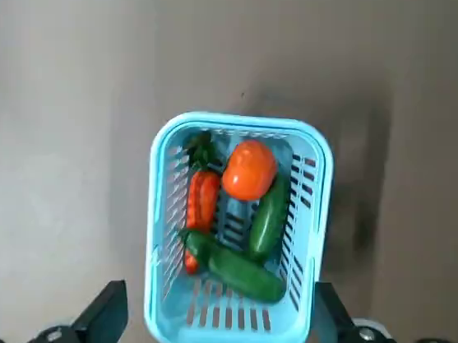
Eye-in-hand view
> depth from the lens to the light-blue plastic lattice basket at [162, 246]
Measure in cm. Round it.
From the lens, the light-blue plastic lattice basket at [162, 246] is about 38 centimetres away.
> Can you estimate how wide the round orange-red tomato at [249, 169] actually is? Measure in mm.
To grasp the round orange-red tomato at [249, 169], the gripper must open about 68 millimetres.
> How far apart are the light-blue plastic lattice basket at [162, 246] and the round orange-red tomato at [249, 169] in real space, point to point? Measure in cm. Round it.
A string stretched from the light-blue plastic lattice basket at [162, 246] to the round orange-red tomato at [249, 169] would measure 14 centimetres.
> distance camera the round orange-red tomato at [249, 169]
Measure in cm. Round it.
Seen from the camera, the round orange-red tomato at [249, 169] lies at a depth of 42 centimetres.
